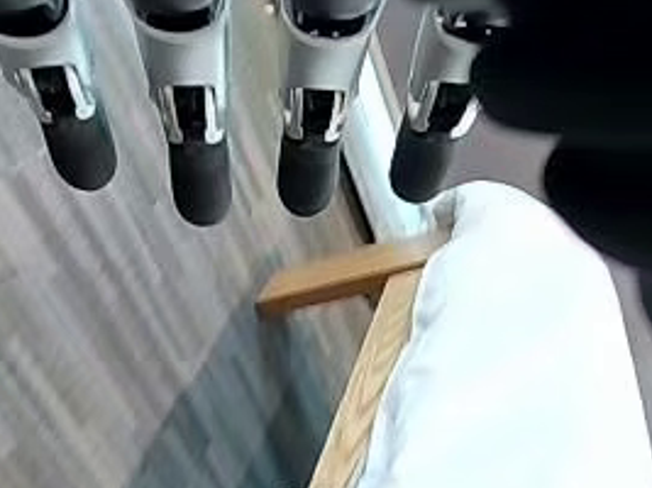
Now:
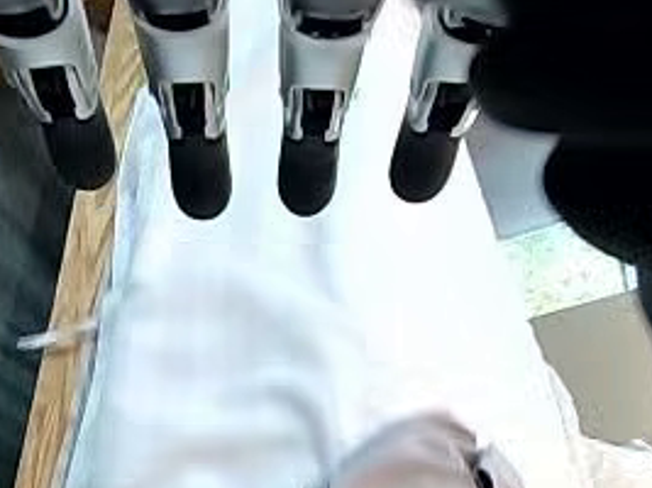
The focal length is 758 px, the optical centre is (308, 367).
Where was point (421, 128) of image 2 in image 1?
on the gripper
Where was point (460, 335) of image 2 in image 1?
out of view
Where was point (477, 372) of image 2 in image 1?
out of view
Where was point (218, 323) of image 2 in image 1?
out of view
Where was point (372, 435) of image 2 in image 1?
out of view
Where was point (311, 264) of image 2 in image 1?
out of view
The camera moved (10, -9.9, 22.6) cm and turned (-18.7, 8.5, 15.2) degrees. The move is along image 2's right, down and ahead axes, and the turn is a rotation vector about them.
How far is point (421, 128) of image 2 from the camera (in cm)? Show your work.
Match in image 1: it moves with the camera, so can't triangulate
Depth by eye ≈ 16.4 cm
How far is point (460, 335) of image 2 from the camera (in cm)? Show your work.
Match in image 1: out of view, so can't triangulate
Depth by eye ≈ 56.5 cm
